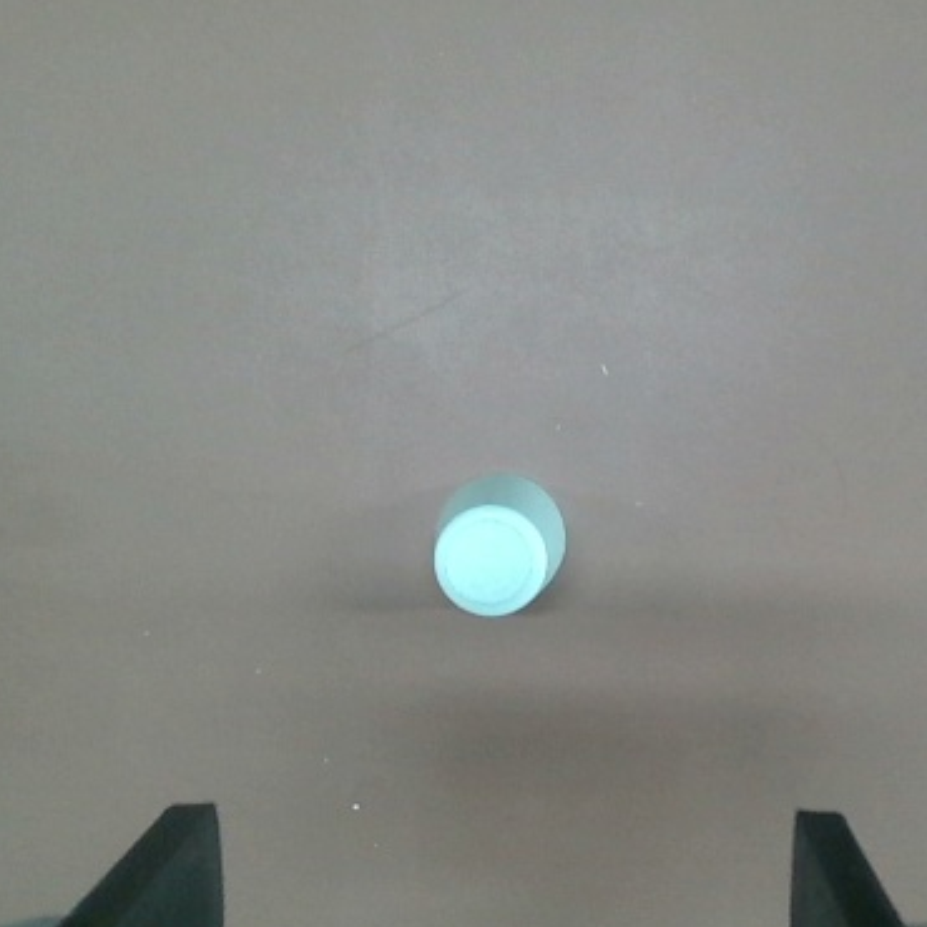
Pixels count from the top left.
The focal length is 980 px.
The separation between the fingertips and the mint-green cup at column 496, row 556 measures 320 mm.
